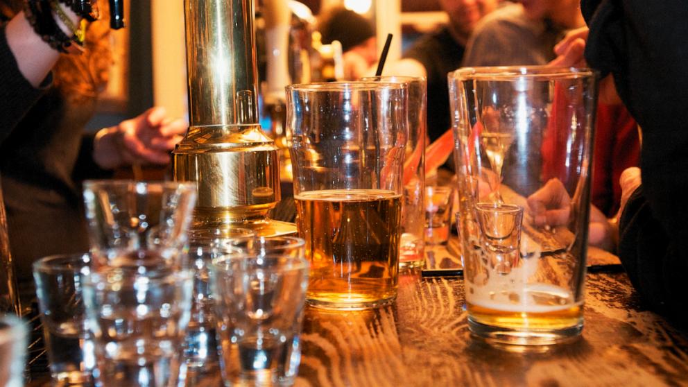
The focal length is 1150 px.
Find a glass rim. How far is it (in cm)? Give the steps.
Position in the image: (521, 73)
Endpoints: (449, 74), (594, 71)
Size in pixels = √((594 - 449)² + (74 - 71)²) = 145 px
Actual size ≈ 8.7 cm
Distance = focal length · actual size / size in pixels = 1150 · 8.7 / 145 = 69.0 cm
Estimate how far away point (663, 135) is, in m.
0.708
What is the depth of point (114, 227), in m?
0.632
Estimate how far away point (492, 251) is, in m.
0.696
